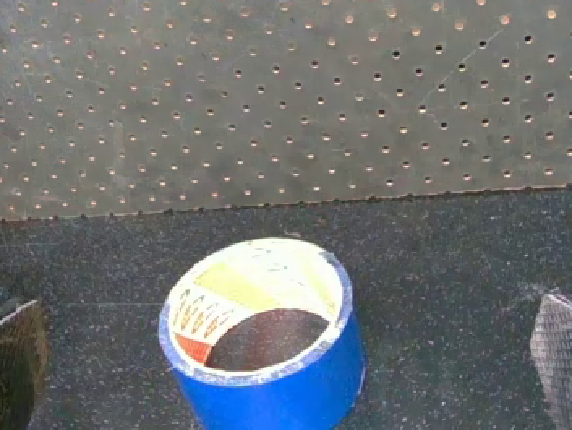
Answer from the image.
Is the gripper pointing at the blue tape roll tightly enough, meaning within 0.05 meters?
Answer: no
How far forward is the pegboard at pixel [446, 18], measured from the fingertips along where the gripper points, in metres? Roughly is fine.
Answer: around 0.24 meters
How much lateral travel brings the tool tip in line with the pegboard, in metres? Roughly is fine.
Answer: 0.09 meters right
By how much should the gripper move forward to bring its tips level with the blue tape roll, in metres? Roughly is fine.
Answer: around 0.07 meters
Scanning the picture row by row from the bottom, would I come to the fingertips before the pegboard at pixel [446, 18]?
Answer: yes
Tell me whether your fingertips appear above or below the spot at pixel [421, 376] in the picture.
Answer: above
